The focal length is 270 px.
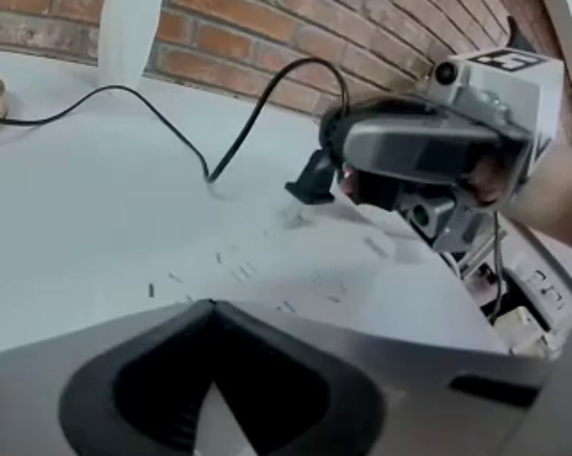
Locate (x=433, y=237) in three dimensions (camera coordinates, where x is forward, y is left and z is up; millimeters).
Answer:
(214, -117, -11)

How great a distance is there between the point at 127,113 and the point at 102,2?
232 mm

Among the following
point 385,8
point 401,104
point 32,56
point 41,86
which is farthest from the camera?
point 385,8

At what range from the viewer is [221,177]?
265 millimetres

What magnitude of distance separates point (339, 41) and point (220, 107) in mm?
303

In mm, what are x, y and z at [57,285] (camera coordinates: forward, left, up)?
(117, 122, -39)

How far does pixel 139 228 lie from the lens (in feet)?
0.565

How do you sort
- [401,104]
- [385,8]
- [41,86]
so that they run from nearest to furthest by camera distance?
[401,104]
[41,86]
[385,8]

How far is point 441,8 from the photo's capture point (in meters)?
0.513

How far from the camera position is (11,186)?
0.129m

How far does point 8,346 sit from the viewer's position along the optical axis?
84 mm

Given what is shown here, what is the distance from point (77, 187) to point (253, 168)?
0.635ft

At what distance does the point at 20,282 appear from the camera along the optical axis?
0.340 ft

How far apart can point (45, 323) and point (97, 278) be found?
1.60 inches

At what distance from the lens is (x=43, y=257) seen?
12.0 cm

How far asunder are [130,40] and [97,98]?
0.295 ft

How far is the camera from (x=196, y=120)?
0.337 m

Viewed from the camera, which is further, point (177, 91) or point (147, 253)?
point (177, 91)

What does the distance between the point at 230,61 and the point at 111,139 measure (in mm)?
317

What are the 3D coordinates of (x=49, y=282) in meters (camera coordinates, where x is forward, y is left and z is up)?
(0.115, 0.127, -0.038)

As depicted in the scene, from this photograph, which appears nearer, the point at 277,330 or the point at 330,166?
the point at 277,330

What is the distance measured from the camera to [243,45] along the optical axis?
1.366 feet

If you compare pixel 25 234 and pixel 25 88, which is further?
pixel 25 88
